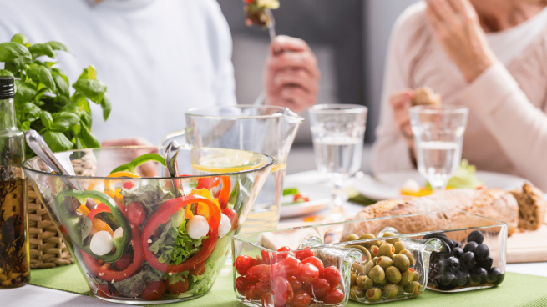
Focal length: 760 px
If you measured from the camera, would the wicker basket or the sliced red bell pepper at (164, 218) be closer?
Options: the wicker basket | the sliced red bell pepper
the sliced red bell pepper
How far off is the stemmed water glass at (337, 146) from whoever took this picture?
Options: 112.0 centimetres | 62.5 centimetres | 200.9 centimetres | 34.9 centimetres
112.0 centimetres
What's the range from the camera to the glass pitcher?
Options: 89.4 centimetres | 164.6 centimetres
89.4 centimetres
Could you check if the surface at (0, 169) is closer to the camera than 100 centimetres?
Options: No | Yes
Yes
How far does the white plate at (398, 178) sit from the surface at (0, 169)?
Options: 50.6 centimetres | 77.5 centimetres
77.5 centimetres
